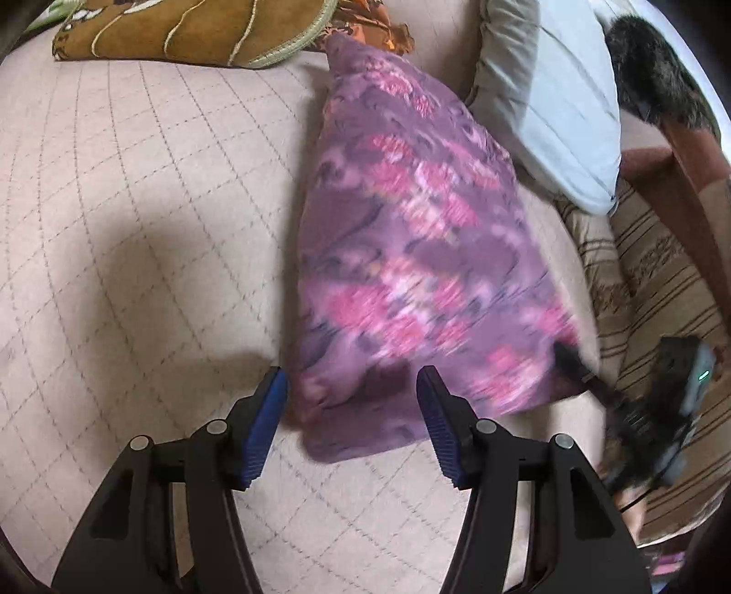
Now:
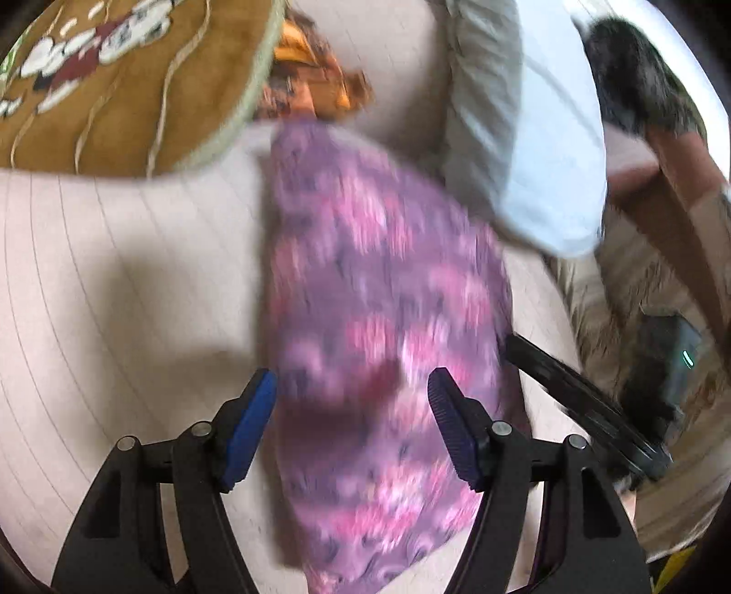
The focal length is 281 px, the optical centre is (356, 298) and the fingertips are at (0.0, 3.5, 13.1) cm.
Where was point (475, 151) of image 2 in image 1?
[497, 88]
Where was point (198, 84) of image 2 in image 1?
[282, 6]
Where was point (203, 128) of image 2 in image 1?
[280, 37]
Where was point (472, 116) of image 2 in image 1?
[495, 64]
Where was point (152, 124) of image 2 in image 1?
[241, 25]
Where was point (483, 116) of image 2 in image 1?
[505, 63]
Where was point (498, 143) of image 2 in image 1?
[517, 82]
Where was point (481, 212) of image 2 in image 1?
[503, 140]
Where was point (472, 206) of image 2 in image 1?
[495, 133]
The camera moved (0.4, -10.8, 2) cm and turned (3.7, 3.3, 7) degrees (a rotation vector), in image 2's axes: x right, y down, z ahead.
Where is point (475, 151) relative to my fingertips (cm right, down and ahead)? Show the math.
Same point in image 1: (497, 88)
Lens distortion: too large to triangulate
Depth ≈ 23.9 cm
Right of the camera ≈ 12.1 cm
Down from the camera ≈ -15.0 cm
Offset = (right, down, depth) − fingertips = (12.1, -15.0, 23.9) − (0.0, 3.5, 13.1) = (12.1, -18.5, 10.8) cm
Between the fingers? no
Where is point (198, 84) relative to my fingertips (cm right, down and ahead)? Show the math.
Same point in image 1: (282, 6)
Lens distortion: too large to triangulate
Depth ≈ 15.6 cm
Right of the camera ≈ -13.5 cm
Down from the camera ≈ -18.3 cm
Offset = (right, down, depth) − fingertips = (-13.5, -18.3, 15.6) − (0.0, 3.5, 13.1) = (-13.5, -21.8, 2.5) cm
Between the fingers? no
